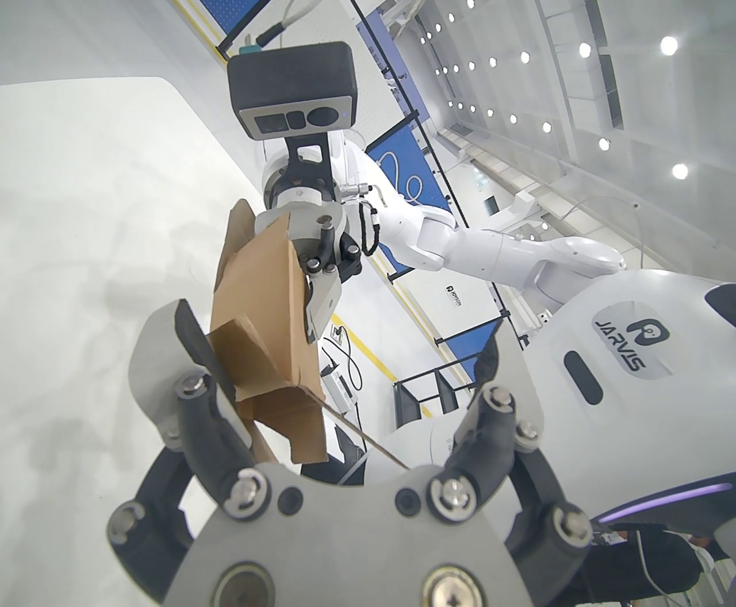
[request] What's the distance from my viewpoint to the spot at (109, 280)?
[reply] 295 mm
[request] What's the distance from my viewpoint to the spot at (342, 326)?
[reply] 2016 mm
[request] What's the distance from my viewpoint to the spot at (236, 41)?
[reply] 2293 mm
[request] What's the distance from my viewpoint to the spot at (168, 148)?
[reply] 452 mm
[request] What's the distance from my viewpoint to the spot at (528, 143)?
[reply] 5029 mm
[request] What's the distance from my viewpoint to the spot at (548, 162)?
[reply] 4800 mm
